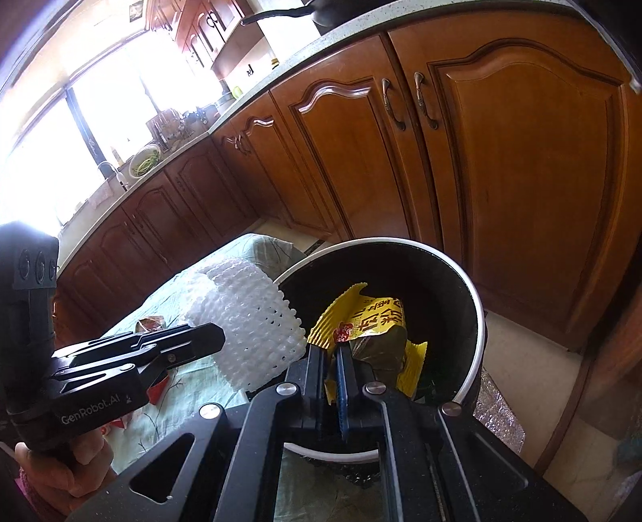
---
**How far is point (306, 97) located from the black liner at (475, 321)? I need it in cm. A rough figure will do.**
64 cm.

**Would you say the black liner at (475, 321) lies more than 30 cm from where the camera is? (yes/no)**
No.

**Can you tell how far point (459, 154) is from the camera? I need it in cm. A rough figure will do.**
37 cm.

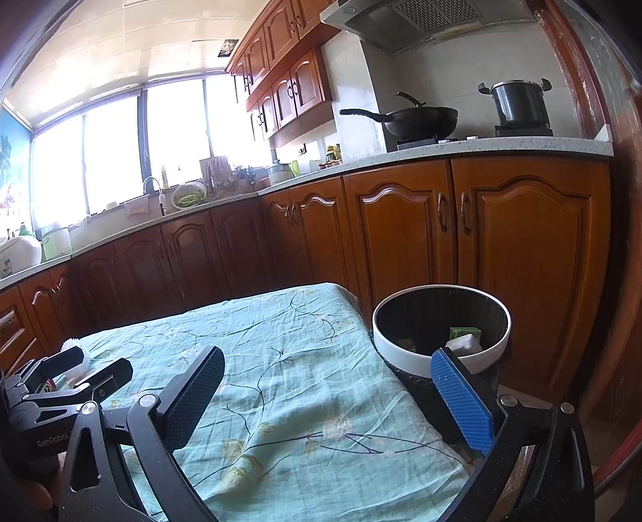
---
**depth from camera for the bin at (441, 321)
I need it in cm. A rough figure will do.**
39 cm.

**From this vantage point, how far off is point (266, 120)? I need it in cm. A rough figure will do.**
184 cm.

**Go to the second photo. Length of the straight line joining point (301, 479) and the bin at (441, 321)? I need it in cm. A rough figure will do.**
34 cm.

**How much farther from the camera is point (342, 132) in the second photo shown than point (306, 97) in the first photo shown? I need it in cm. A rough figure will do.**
71 cm.

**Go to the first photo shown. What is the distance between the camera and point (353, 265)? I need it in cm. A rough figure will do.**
26 cm.

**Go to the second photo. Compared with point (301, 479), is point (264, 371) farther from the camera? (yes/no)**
Yes.

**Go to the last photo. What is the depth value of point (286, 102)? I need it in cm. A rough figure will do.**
153 cm.

